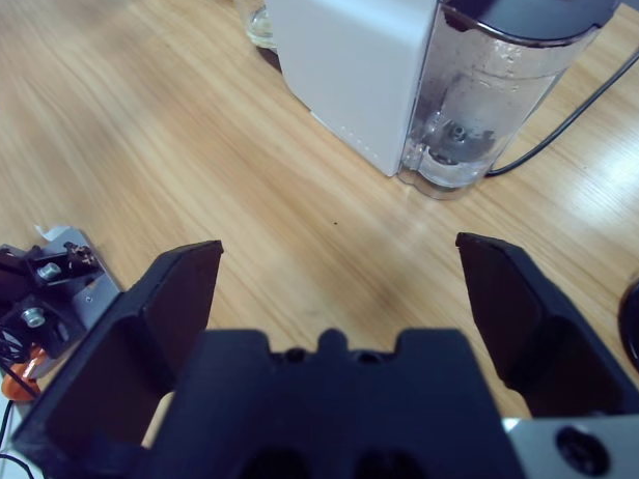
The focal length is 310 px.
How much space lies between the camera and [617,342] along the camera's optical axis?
240 mm

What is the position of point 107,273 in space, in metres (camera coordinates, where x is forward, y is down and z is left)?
(0.310, 0.034, 0.210)

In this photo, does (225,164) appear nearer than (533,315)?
No

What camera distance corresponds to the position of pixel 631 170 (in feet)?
0.973

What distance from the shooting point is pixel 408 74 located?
0.208 meters

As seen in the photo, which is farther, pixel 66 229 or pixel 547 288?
pixel 66 229

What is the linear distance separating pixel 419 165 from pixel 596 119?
0.221 m

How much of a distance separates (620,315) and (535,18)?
252 millimetres

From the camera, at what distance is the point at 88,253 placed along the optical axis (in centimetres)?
29.7

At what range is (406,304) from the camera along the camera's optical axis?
270 mm

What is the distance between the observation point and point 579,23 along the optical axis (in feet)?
0.493

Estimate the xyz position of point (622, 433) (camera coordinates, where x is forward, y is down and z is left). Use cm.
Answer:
(4.1, 2.9, -4.6)

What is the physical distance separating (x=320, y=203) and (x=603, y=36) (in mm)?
414

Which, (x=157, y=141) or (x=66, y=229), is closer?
(x=66, y=229)

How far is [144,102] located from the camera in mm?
392

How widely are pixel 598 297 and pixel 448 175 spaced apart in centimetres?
16.9

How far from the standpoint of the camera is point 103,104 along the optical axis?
398 mm
